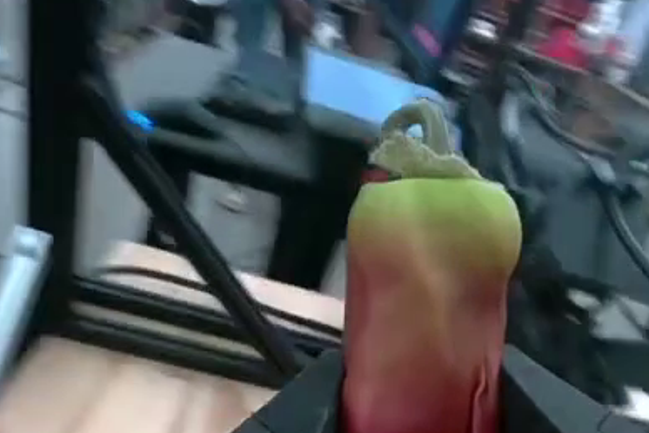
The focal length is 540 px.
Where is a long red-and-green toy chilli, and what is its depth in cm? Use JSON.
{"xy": [435, 228], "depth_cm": 8.3}
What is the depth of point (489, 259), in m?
0.085
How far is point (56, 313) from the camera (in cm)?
45.3
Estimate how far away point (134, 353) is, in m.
0.486
